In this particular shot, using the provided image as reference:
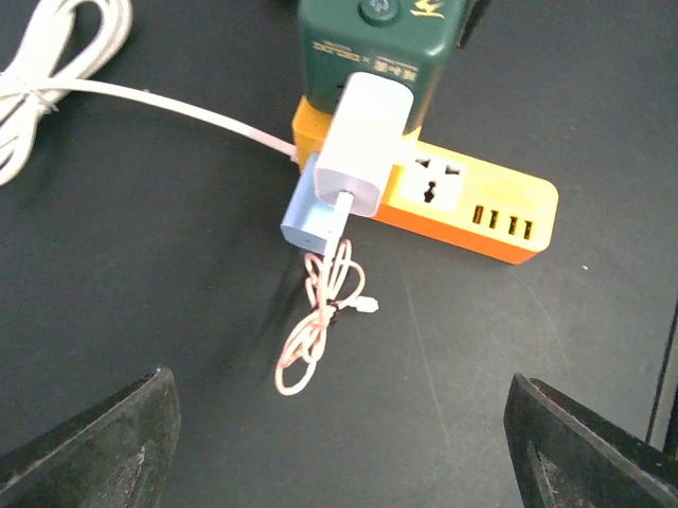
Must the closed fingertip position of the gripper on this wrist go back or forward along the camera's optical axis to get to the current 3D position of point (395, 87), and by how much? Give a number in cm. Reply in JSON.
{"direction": "forward", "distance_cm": 6.2}

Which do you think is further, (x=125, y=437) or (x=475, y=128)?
(x=475, y=128)

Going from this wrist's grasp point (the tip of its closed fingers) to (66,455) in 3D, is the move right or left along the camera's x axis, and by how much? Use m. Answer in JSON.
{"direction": "left", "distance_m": 0.041}

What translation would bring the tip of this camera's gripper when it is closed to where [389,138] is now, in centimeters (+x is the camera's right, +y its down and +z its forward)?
(1.8, -7.8, 6.0)

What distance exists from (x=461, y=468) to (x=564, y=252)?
15.8 centimetres

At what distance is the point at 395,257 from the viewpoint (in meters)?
0.279

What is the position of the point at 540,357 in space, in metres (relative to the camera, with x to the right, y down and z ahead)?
(0.130, 0.065, 0.267)

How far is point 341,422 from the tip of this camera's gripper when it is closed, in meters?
0.171

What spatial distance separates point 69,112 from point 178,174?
3.75 inches

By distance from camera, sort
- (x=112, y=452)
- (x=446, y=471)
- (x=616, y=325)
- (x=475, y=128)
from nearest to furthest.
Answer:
(x=112, y=452) < (x=446, y=471) < (x=616, y=325) < (x=475, y=128)

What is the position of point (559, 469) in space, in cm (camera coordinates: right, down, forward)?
(3.9, 3.8, 7.3)

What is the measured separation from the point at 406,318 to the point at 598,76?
24.6cm

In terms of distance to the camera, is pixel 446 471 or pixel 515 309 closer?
pixel 446 471

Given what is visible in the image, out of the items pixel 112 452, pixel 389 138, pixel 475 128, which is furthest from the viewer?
pixel 475 128

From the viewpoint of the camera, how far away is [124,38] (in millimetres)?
312

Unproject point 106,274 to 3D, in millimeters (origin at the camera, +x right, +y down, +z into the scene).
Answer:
(-152, 11, 269)

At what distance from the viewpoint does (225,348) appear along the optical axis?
261mm

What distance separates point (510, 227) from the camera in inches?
10.22

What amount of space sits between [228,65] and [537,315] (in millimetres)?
285

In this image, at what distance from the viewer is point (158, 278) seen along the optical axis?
0.270 meters

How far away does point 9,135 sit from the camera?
27.2 cm

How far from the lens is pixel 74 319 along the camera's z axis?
261 millimetres

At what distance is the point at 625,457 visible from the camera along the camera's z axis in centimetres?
6.1

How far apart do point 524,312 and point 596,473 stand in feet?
0.748

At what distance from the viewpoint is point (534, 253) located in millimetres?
256

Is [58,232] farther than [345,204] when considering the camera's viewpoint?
Yes

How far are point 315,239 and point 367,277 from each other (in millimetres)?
73
